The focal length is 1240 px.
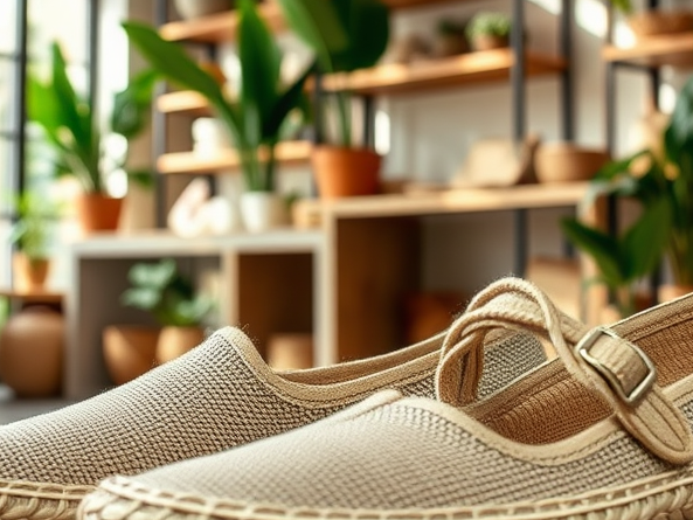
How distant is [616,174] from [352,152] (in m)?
0.96

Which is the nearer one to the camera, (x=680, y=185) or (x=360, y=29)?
(x=680, y=185)

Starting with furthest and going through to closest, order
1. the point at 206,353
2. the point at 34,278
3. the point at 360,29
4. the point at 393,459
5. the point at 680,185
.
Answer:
the point at 34,278 → the point at 360,29 → the point at 680,185 → the point at 206,353 → the point at 393,459

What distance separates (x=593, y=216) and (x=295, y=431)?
253 centimetres

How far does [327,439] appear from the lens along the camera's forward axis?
49cm

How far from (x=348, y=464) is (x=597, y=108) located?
11.4ft

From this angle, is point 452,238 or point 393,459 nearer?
point 393,459

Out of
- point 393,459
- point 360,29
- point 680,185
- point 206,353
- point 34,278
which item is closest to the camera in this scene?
point 393,459

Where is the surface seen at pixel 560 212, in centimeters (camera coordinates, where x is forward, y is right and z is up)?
(389, 67, 15)

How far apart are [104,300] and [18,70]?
3.90 ft

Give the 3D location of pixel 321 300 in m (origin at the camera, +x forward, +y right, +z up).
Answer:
(3.37, -0.07, -0.11)

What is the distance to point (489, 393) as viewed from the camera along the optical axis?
651 mm

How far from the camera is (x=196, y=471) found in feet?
1.50

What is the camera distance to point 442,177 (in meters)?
4.27

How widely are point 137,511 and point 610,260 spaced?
2467 mm

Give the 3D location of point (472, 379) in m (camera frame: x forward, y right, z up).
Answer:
(0.62, 0.06, -0.06)

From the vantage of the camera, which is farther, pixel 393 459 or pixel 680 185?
pixel 680 185

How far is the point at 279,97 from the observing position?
3881 mm

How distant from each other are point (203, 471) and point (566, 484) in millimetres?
153

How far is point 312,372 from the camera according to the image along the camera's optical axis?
25.2 inches

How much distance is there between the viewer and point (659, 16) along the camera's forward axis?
3.34 metres

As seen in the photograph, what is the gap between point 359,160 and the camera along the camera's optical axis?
3604 mm

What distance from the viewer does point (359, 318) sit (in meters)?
3.47
